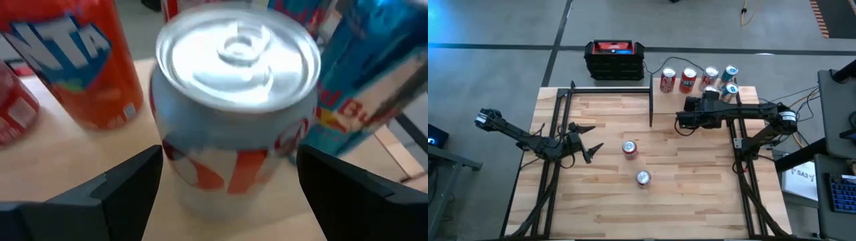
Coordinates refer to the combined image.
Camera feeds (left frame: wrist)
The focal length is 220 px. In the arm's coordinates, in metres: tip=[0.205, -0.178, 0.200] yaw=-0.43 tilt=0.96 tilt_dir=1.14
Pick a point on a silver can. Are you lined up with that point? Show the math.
Silver can: pixel (234, 100)
Where the gripper would land if lowered vertically: (235, 157)
Offset right in the picture ≈ -0.005 m
Offset up in the picture ≈ -0.002 m
Picture right, in the arm's axes = (cos(yaw), sin(yaw)) = (cos(-0.43), sin(-0.43)) = (0.909, -0.417)
Picture up, in the arm's axes = (-sin(yaw), cos(yaw)) = (0.417, 0.909)
Move = offset right × picture right + offset up × picture up = -0.005 × (0.909, -0.417) + (-0.002) × (0.417, 0.909) = (-0.005, 0.000) m
Goal = tip + move = (0.205, -0.178) + (-0.005, 0.000) = (0.200, -0.178) m
Length of the move = √((-0.005)² + 0.000²) = 0.005 m
Lined up (within 0.02 m)? 0.005 < 0.02, so yes
